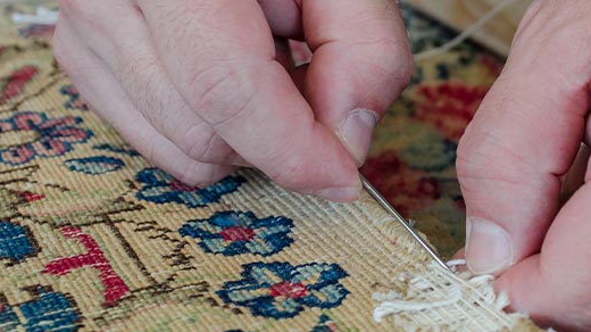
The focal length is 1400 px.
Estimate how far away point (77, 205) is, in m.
0.383
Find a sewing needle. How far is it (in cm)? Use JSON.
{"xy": [402, 222], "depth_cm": 36.5}
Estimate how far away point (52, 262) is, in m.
0.352
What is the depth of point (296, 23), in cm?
40.2
